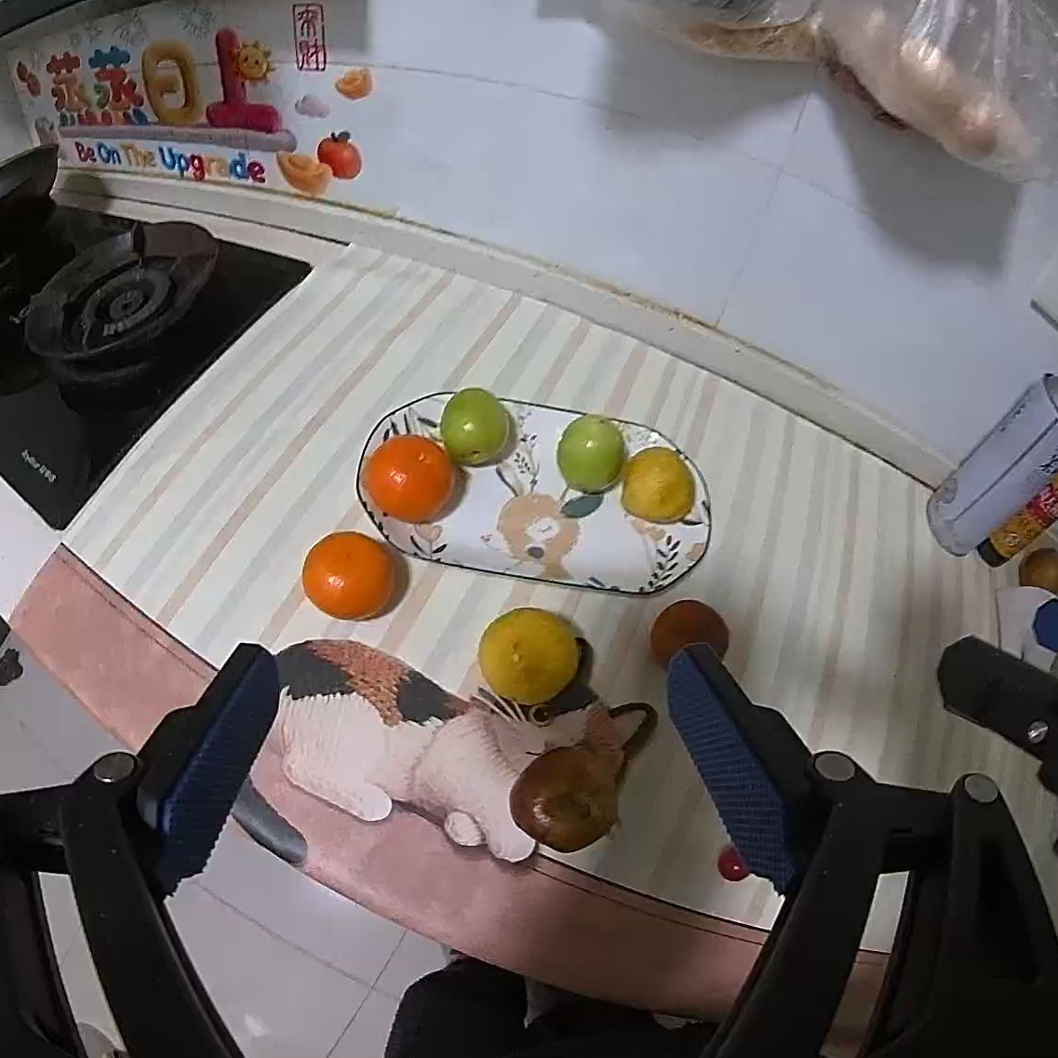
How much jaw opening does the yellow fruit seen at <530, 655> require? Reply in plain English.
It's about 6.1 centimeters across.
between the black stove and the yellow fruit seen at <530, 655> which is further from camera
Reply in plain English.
The black stove is the farther one.
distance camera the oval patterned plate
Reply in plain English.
It's roughly 43.1 centimeters from the lens.
